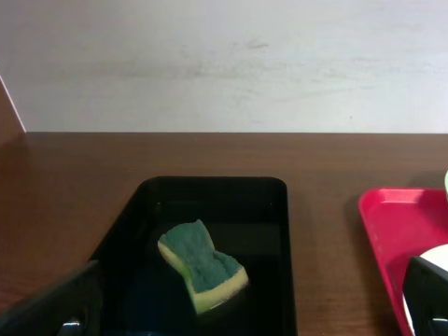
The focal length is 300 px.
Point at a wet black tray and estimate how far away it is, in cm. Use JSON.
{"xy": [239, 204], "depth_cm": 40.3}
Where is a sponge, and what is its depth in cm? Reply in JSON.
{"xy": [212, 272], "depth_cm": 27.5}
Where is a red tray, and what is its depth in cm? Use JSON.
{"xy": [413, 224], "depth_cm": 36.7}
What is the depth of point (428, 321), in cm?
8.4
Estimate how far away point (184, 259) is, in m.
0.29
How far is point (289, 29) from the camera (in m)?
0.53
